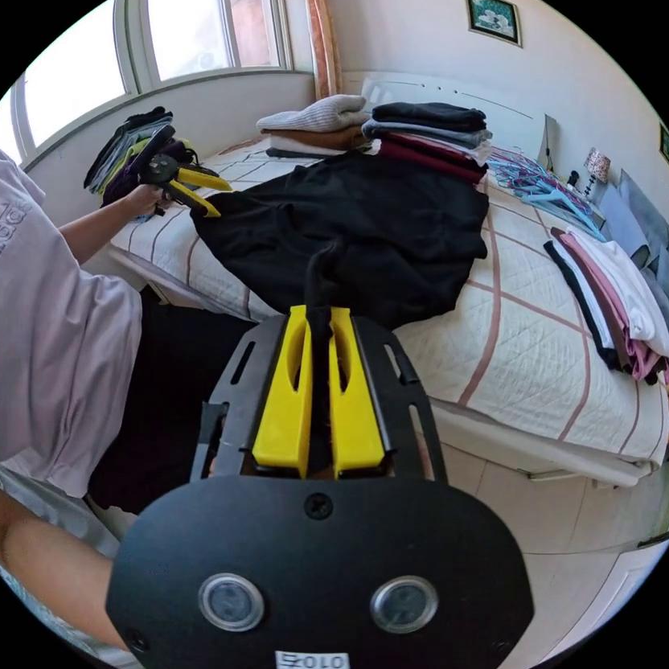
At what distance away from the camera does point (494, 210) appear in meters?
0.44

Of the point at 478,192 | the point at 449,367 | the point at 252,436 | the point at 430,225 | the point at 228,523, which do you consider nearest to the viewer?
the point at 228,523

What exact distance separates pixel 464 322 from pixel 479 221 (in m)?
0.25

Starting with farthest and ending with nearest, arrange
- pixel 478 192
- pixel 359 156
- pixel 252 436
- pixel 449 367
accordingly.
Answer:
pixel 359 156 > pixel 478 192 > pixel 449 367 > pixel 252 436

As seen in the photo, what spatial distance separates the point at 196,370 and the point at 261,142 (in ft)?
4.30

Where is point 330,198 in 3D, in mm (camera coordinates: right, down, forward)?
(-5, -270, 400)

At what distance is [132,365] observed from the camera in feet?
0.81

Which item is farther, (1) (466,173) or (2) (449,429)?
(1) (466,173)

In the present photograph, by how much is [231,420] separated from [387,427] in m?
0.05

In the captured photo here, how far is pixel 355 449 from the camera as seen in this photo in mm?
62

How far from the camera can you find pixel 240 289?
1.201ft

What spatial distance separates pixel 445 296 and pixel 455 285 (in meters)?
0.03

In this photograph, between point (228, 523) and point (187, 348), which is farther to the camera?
point (187, 348)

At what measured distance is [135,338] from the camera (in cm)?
25.9

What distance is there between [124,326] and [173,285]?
0.904 ft

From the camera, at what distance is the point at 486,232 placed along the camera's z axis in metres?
0.37

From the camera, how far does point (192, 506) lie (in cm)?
3.9

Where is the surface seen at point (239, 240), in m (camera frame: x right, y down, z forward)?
(-0.161, -0.161, 0.343)

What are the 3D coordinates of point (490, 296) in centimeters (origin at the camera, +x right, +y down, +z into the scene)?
(22.5, -5.5, 27.6)

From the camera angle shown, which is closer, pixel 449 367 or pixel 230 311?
pixel 449 367

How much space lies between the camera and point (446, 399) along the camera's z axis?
279 mm

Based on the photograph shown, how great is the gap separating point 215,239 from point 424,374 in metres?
0.41

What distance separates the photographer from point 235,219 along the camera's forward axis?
0.37 metres
